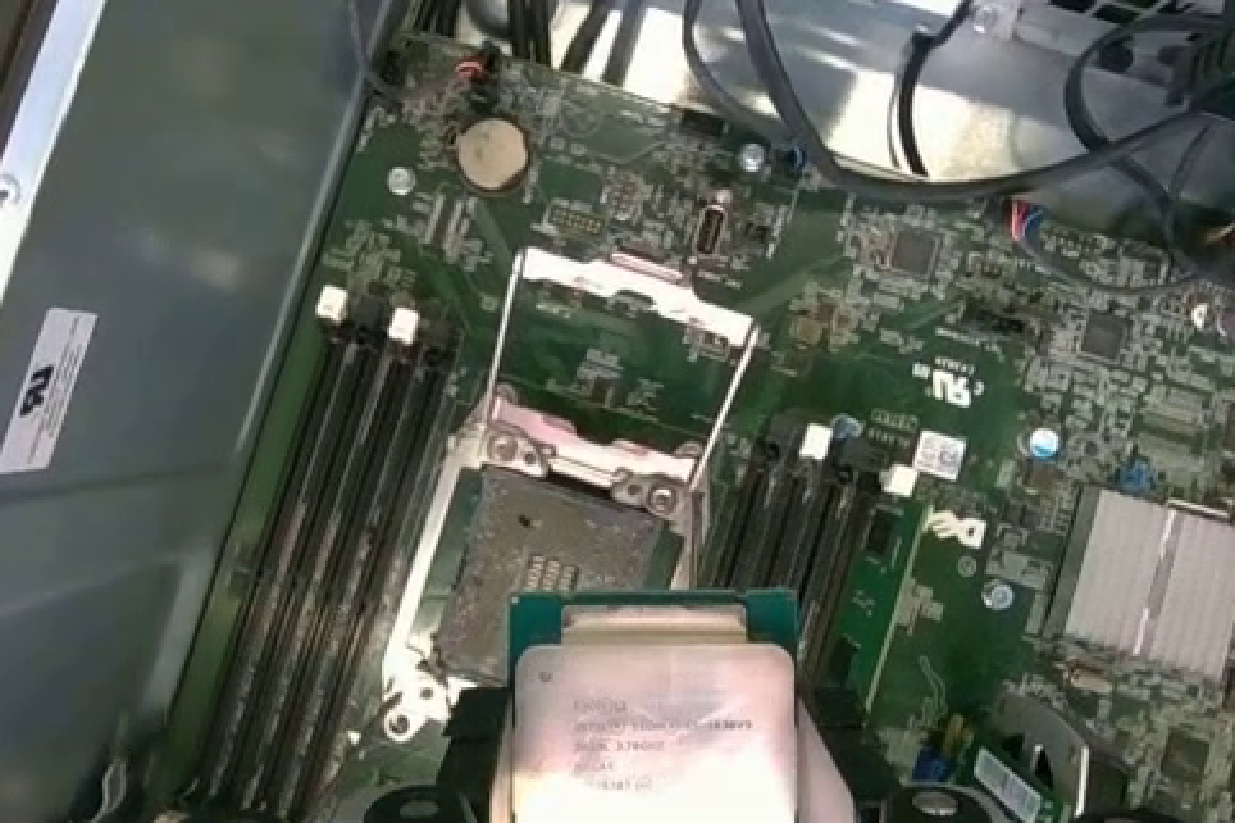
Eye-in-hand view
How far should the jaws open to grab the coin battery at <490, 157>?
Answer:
Something like 2.2 centimeters.
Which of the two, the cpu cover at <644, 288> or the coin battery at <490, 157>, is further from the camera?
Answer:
The coin battery is deeper.
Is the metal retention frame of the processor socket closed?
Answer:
No, it is open.
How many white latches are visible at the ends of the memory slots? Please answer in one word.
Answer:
Four
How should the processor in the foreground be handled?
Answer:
By its edges, without touching the contacts.
